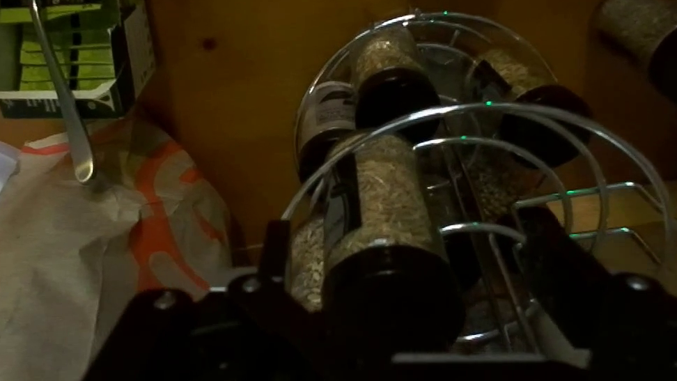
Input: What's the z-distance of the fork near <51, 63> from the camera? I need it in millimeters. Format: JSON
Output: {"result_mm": 271}
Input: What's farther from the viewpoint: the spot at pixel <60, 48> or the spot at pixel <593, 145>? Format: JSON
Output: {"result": "spot at pixel <593, 145>"}
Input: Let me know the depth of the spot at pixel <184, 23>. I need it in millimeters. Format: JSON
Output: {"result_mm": 335}
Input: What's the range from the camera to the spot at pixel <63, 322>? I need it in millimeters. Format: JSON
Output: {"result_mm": 212}
